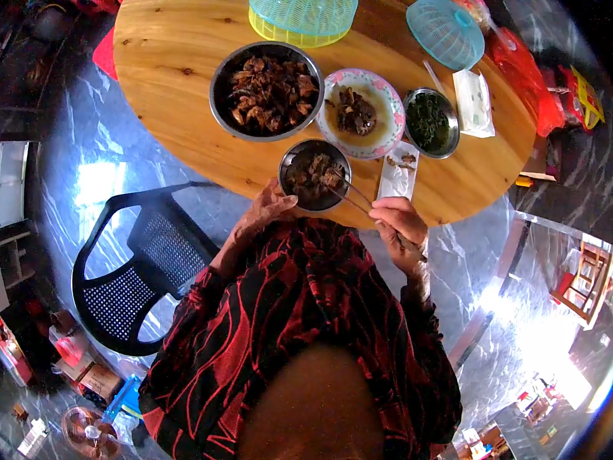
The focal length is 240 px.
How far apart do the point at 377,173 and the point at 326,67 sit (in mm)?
278

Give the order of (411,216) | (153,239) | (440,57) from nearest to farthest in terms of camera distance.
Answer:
(411,216), (440,57), (153,239)

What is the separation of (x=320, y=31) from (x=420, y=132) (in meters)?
0.314

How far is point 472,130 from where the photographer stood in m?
0.440

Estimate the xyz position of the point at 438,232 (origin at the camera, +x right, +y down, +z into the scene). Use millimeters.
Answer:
(829, 16, 1305)

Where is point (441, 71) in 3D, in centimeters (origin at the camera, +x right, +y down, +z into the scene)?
(36.9, -41.3, 44.1)

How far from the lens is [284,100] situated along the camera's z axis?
0.391 metres

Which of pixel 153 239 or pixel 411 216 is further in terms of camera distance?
pixel 153 239

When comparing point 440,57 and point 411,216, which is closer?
point 411,216

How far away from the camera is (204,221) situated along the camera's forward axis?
48.77 inches

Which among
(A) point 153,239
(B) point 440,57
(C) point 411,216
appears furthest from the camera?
(A) point 153,239

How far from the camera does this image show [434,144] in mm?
477

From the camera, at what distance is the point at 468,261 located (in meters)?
1.405

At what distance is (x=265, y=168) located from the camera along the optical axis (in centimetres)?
47.8

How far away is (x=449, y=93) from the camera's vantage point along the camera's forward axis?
0.456 metres

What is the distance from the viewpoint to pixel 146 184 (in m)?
1.183

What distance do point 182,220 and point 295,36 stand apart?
0.759m

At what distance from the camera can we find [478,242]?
138.8 centimetres

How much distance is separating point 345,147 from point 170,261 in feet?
2.808

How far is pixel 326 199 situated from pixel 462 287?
5.240 feet

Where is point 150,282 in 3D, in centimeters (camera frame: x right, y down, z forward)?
(-71.8, 24.7, 90.0)

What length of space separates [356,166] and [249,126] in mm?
236
